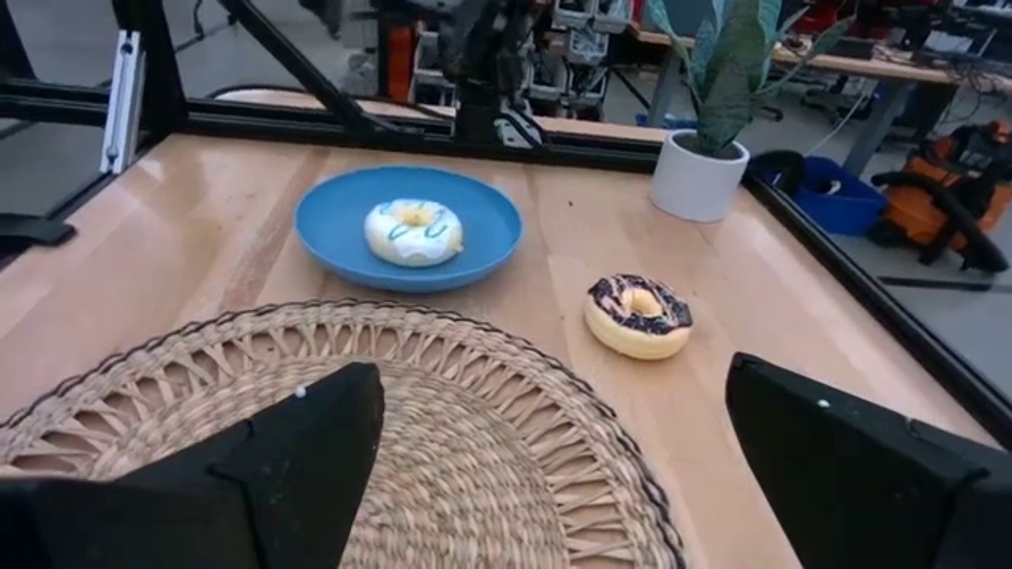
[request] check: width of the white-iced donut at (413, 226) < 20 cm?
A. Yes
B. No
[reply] A. Yes
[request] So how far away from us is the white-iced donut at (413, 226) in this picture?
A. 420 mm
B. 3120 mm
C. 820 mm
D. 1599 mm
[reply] A. 420 mm
